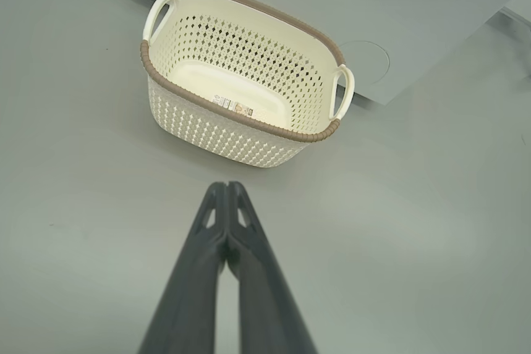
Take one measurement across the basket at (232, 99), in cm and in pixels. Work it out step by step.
True span ≈ 25.2 cm
Opposite edges: (211, 152), (271, 6)
Span in the image = √((271 − 211)² + (152 − 6)²) = 158 px
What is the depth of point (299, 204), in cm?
50.0
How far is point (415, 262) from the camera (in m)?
0.504
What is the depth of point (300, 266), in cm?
45.0
